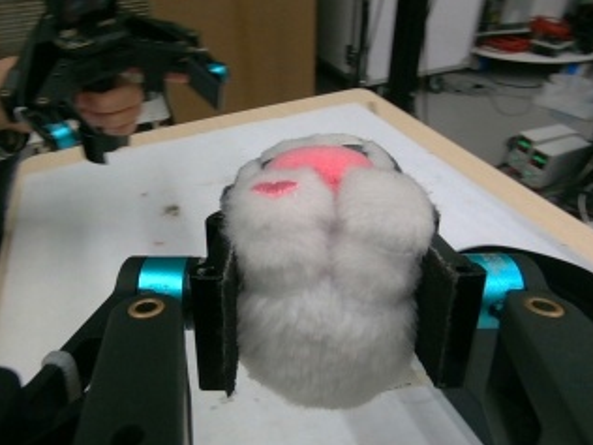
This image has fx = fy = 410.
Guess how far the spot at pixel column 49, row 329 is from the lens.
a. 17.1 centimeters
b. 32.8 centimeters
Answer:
b.
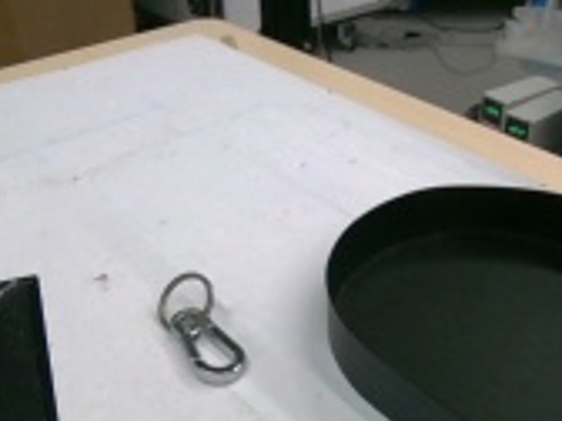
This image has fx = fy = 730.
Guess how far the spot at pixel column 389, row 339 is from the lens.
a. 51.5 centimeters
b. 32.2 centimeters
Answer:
b.
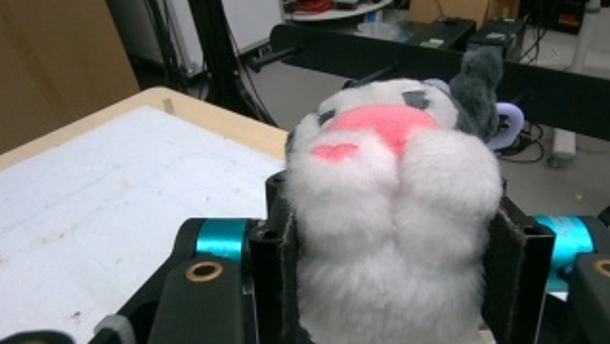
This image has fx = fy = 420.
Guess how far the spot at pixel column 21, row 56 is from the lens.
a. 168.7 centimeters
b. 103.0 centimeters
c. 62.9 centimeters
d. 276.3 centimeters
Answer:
a.
